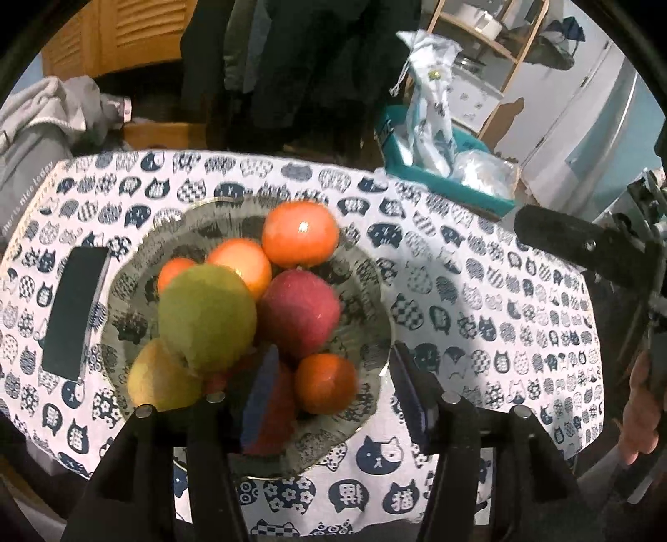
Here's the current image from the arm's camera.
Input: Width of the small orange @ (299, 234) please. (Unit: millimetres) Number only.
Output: 62
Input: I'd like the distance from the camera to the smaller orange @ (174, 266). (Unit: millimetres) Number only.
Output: 195
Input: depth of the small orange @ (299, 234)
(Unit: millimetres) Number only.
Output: 193
